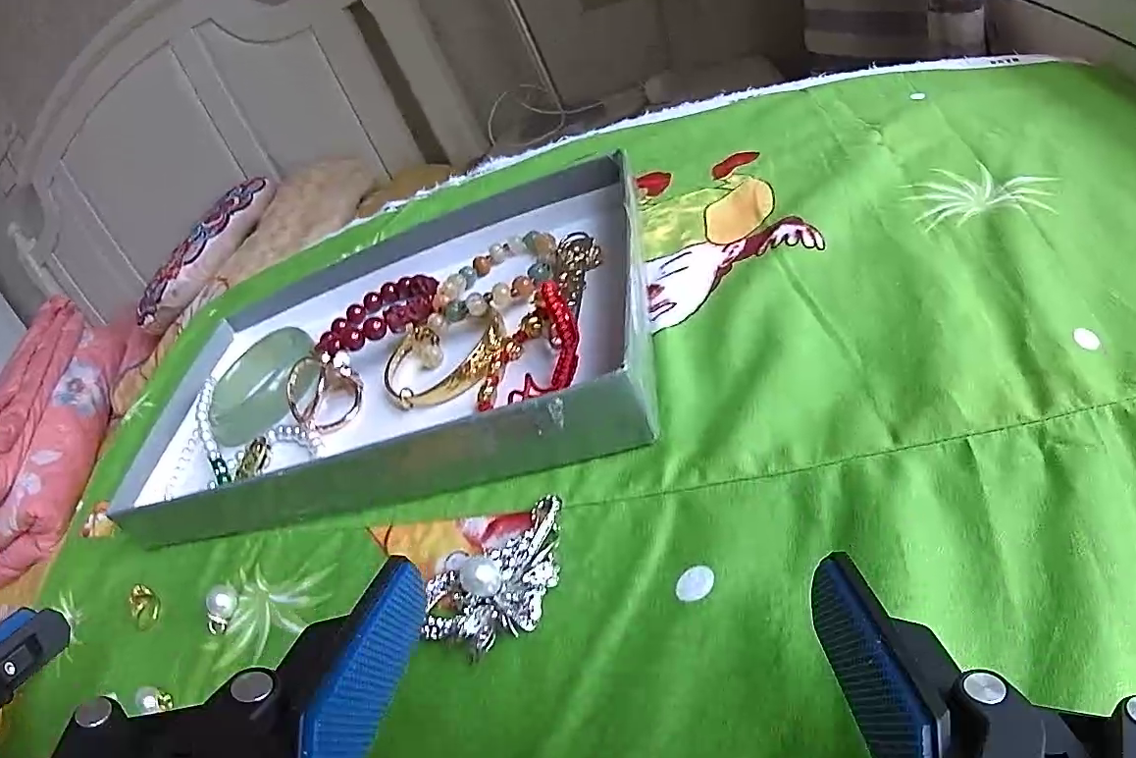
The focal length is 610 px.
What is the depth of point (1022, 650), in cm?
10.5
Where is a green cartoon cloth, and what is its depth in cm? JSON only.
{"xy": [998, 335], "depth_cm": 16.5}
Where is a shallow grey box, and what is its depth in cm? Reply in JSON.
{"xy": [600, 414], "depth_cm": 17.5}
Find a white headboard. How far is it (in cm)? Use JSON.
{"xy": [208, 86], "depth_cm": 89.5}
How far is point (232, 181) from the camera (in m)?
1.06
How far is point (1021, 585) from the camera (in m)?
0.12
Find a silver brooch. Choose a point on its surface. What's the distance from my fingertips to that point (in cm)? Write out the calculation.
Where the fingertips would meet: pixel (624, 577), depth: about 12.9 cm
Silver brooch: pixel (491, 592), depth: about 15.7 cm
Forward = object depth - fingertip depth = 15.7 - 12.9 = 2.8 cm
Right of the fingertips: about -3.6 cm
Down from the fingertips: about 1.3 cm
Distance = sqrt(forward^2 + right^2 + down^2) = sqrt(2.8^2 + (-3.6)^2 + 1.3^2) = 4.7 cm
